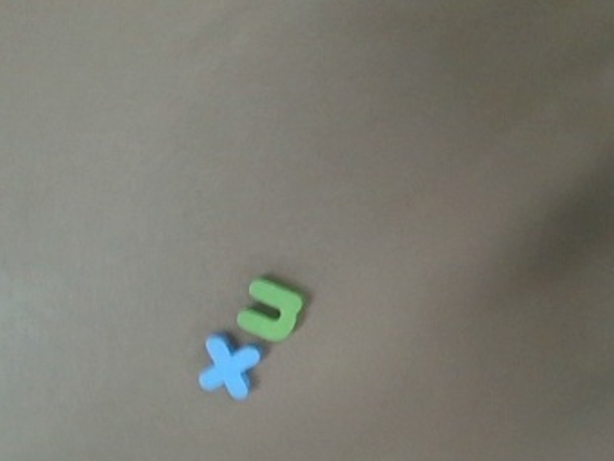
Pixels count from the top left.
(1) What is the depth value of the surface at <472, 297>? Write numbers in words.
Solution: Thirty centimetres
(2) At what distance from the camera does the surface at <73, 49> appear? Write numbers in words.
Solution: Thirty-one centimetres
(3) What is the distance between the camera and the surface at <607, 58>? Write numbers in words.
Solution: Twenty-eight centimetres
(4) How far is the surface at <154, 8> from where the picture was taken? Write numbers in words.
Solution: Thirty centimetres
